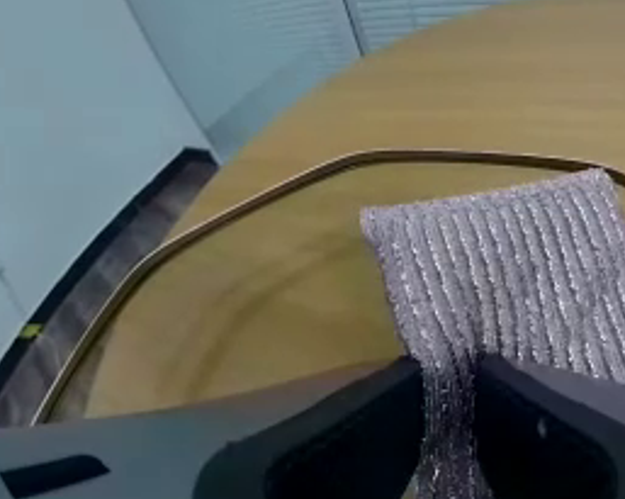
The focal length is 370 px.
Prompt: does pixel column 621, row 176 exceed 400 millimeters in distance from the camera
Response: No.

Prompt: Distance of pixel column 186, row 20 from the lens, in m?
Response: 1.192 meters.

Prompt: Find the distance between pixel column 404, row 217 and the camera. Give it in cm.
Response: 12.0 centimeters.

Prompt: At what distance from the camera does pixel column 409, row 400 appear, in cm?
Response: 10.1 centimeters.

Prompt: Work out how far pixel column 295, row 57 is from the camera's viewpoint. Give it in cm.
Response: 98.7 centimeters.

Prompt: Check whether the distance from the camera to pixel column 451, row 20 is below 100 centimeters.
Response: Yes.

